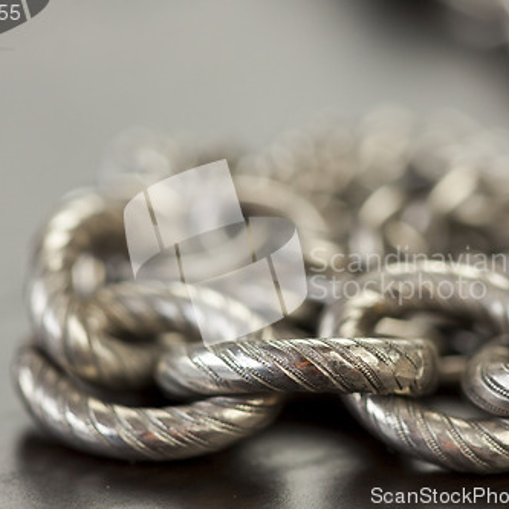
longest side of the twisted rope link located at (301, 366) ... 1.5 cm
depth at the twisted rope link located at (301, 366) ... 6.9 cm
